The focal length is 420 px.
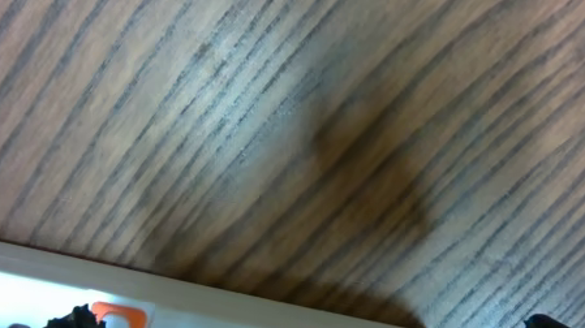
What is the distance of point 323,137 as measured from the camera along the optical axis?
0.404 feet

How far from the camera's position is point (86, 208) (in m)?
0.132

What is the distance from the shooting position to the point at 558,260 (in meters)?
0.123

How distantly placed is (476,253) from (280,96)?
75mm

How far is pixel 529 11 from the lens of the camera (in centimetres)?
11.4

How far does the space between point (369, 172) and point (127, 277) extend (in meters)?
0.078

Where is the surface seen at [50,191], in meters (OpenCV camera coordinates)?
(-0.073, 0.009, 0.132)

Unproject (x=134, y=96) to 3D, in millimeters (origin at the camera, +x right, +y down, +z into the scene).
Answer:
(-46, -19, 126)

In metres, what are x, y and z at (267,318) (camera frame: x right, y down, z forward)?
(-0.007, 0.043, 0.118)

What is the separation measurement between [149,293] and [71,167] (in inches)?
1.79

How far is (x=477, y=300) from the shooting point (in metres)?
0.126

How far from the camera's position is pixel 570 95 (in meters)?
0.116

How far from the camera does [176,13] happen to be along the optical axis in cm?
12.2

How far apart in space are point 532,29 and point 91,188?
13.6 centimetres

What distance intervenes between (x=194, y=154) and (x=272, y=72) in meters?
0.033

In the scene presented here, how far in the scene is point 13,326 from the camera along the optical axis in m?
0.114

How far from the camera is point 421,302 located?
5.02 inches

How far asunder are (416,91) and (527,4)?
0.125 ft
